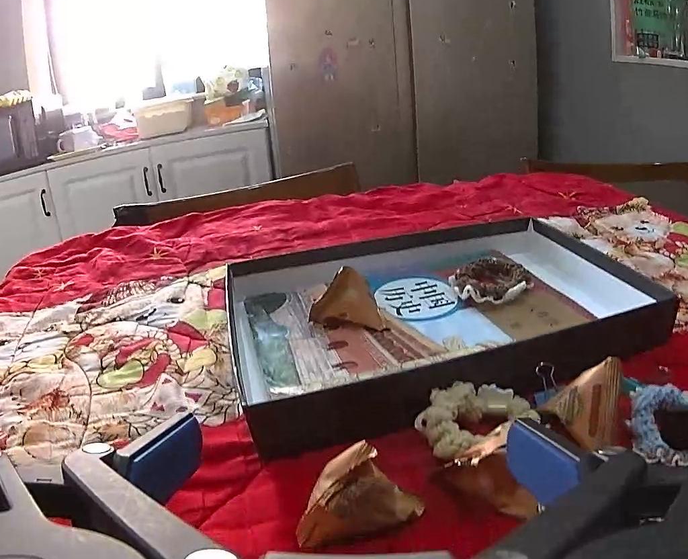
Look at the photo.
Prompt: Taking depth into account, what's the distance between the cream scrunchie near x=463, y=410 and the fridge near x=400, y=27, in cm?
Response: 146.1

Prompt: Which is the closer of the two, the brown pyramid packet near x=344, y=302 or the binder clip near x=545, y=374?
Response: binder clip

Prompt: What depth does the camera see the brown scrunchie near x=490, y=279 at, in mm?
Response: 422

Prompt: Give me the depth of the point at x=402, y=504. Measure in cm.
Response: 21.9

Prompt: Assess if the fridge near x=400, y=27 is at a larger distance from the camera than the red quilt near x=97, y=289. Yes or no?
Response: Yes

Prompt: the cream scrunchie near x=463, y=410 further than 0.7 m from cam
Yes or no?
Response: No

